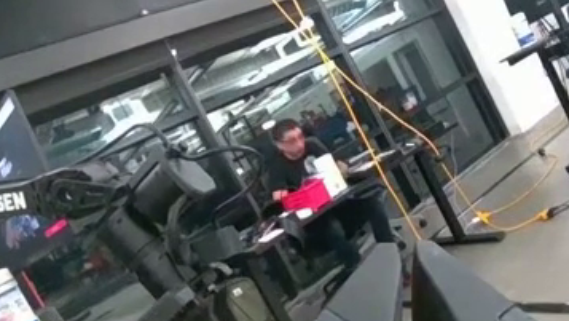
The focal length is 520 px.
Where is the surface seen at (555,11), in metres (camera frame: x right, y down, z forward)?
(1.676, -0.922, 3.026)

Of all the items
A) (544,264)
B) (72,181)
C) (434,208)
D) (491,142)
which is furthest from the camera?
(491,142)

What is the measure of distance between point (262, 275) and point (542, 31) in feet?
8.032

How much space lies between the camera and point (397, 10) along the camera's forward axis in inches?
187.70

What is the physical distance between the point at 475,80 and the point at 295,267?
8.912 ft

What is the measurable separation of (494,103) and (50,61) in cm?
379.4

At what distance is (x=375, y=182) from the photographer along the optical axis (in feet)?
10.460

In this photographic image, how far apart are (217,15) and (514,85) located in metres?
2.904

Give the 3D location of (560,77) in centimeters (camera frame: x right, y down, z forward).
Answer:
(193.2, -58.5, 341.6)

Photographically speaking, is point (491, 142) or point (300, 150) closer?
point (300, 150)

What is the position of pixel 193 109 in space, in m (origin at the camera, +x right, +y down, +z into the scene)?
(-0.641, -0.366, 3.867)

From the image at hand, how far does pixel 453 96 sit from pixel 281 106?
6.081 feet

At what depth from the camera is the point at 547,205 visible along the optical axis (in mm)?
3474

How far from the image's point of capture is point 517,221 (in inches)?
136.78

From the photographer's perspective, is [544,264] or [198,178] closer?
[198,178]

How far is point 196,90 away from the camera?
3.908 m

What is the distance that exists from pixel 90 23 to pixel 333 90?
1840 mm

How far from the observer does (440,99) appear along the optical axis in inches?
190.59

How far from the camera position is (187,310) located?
53.8 centimetres

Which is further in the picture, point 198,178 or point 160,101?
point 160,101

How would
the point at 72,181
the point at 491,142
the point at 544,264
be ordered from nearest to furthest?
the point at 72,181, the point at 544,264, the point at 491,142

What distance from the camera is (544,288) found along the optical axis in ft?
8.116

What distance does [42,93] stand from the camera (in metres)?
3.423
